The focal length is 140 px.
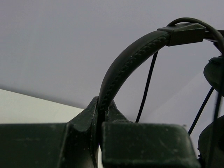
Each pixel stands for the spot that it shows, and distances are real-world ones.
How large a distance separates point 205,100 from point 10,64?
942 millimetres

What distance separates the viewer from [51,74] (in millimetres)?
632

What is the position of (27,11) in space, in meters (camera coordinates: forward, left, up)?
(0.451, 0.271, 0.245)

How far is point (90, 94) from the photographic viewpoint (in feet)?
2.481

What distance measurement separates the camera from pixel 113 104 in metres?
0.117

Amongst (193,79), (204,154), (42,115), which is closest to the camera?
(204,154)

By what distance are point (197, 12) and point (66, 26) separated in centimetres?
52.3

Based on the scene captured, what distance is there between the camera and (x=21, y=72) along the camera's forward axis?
0.599 metres

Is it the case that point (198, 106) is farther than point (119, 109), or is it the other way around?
point (119, 109)

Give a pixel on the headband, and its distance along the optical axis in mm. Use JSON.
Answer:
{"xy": [122, 66], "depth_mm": 99}

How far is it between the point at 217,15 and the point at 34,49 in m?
0.766

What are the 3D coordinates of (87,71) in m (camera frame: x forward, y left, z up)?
(0.651, 0.104, 0.065)

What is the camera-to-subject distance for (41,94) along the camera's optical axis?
70.1 cm

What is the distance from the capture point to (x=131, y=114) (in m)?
0.945

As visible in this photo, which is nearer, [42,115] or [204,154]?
[204,154]

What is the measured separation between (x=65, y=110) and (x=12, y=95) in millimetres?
260

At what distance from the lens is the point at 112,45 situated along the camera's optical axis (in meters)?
0.585

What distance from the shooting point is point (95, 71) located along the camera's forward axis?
0.659 metres
